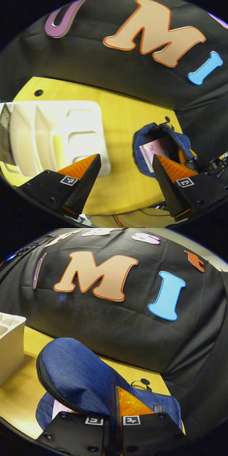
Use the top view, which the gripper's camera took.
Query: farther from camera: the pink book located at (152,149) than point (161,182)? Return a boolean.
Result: true
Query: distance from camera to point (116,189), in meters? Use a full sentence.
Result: Point (116,189) sits 0.295 meters from the camera.
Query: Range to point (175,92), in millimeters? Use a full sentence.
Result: Point (175,92) is at a depth of 514 millimeters.
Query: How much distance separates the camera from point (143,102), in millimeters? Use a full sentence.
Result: In this image, the depth of point (143,102) is roughly 672 millimeters.
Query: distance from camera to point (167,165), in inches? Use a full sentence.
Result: Point (167,165) sits 3.8 inches from the camera.
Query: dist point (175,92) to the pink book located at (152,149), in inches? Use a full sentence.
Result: distance from point (175,92) to the pink book located at (152,149) is roughly 15.9 inches
